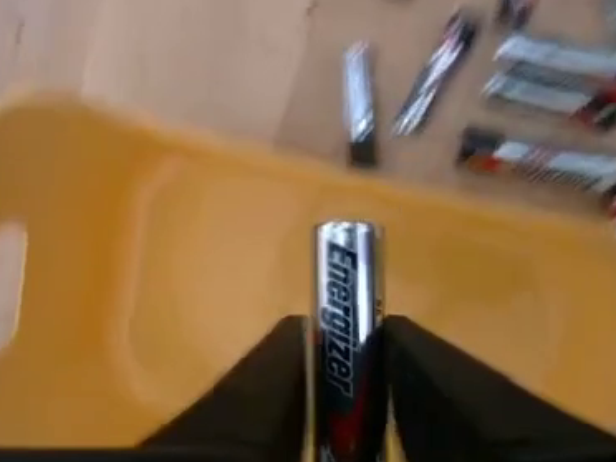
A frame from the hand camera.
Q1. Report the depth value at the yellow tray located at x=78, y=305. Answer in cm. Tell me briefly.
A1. Somewhere near 23 centimeters.

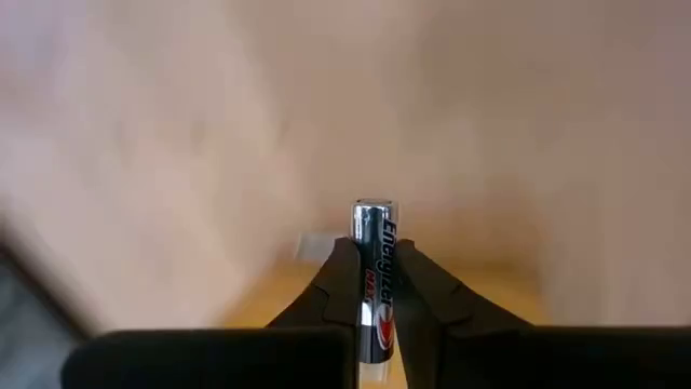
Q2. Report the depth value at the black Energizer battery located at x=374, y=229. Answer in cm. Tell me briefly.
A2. Somewhere near 10 centimeters.

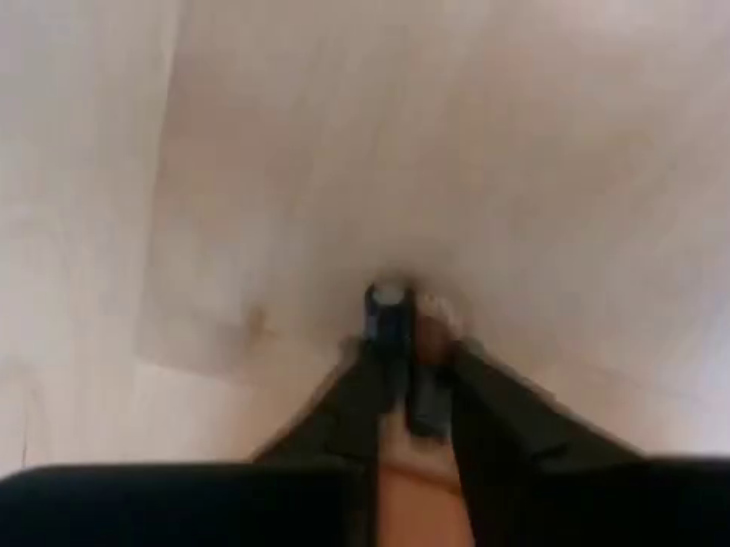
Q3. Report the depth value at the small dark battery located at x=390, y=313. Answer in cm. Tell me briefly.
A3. Somewhere near 10 centimeters.

